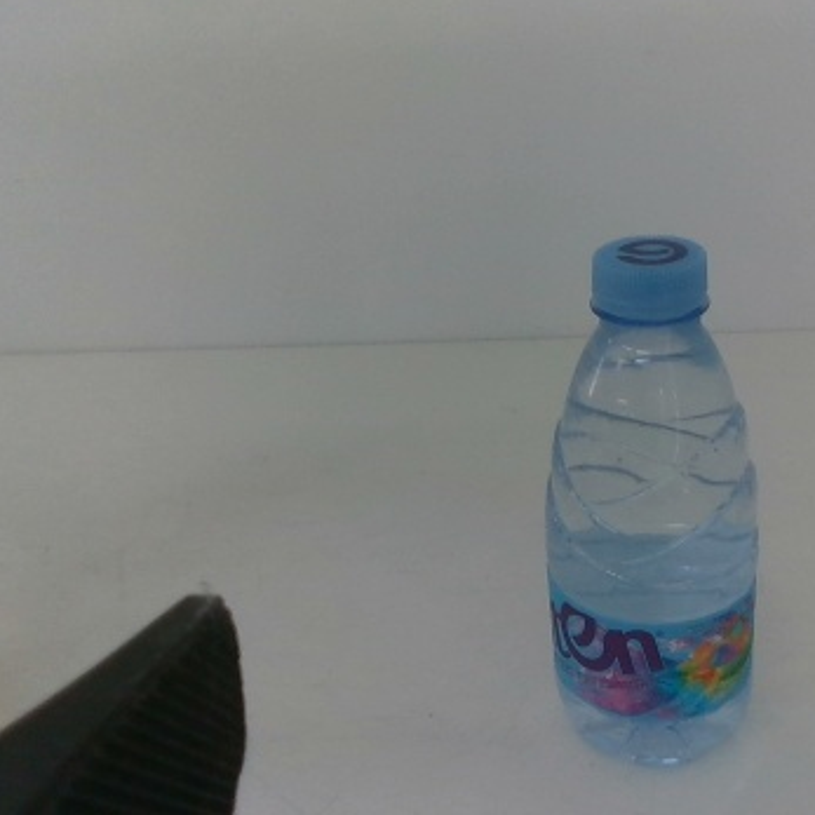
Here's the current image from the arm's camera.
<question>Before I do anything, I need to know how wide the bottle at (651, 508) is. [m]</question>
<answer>0.060 m</answer>
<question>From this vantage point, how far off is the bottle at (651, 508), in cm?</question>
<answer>29.9 cm</answer>
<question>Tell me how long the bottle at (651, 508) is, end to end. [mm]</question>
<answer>162 mm</answer>
